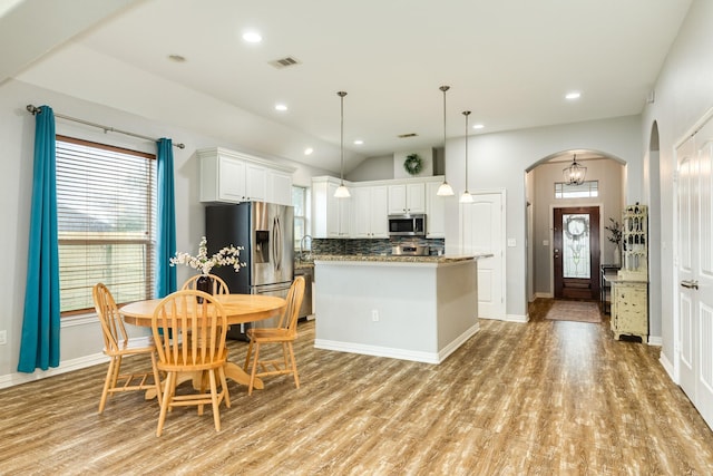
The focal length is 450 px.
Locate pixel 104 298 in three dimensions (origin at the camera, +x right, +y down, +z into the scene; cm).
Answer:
(-182, 44, 325)

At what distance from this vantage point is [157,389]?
306 centimetres

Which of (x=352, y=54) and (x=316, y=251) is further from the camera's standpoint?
(x=316, y=251)

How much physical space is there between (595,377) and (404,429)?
82.3 inches

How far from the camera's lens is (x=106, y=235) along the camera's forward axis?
4.64m

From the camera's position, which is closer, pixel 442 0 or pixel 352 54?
pixel 442 0

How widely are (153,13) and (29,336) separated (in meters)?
2.82

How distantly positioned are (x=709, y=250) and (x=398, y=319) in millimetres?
2630

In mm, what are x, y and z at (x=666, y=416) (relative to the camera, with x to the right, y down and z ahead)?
(2103, 1208, 3051)

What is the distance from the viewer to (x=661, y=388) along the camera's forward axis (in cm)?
364

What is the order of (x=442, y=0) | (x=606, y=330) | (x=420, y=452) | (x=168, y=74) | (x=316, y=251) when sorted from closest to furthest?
(x=420, y=452) < (x=442, y=0) < (x=168, y=74) < (x=606, y=330) < (x=316, y=251)

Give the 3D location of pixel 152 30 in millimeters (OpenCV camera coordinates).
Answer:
(-1607, -1629, 3537)

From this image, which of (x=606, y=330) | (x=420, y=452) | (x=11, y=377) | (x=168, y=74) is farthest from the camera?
(x=606, y=330)

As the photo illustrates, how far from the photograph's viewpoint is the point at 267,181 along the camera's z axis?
20.9 feet

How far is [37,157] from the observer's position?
387 centimetres

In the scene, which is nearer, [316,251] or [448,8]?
[448,8]

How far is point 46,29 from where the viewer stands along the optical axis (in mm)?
2697

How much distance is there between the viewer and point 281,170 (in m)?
6.64

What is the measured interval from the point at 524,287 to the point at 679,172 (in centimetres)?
328

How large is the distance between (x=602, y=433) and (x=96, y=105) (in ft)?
16.7

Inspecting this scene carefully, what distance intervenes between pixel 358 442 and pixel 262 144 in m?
4.86

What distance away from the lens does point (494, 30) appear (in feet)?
11.8

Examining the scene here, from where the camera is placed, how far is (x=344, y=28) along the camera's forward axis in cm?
356
